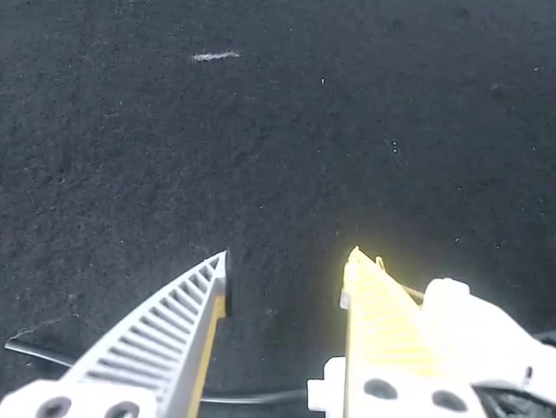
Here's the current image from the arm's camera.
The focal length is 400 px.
Input: The surface at x=273, y=109 to the surface at x=433, y=367, how far? A rough figure will do.
Output: About 21 cm.
Input: The surface at x=56, y=247 to the surface at x=288, y=224, how far? A rough figure will do.
Output: About 12 cm.
Input: The surface at x=148, y=111 to the surface at x=297, y=97, how far? A rough figure will do.
Output: About 10 cm.
Input: Distance of the surface at x=297, y=97 from the lens? A rough figure will do.
Output: 26 cm, roughly.
Input: Is the surface at x=273, y=109 more in the foreground than the surface at x=288, y=224? Write 1 for yes and 0 for no.
Output: 0
Input: Camera distance of the surface at x=56, y=247? A rough figure will do.
Output: 21 cm or so.
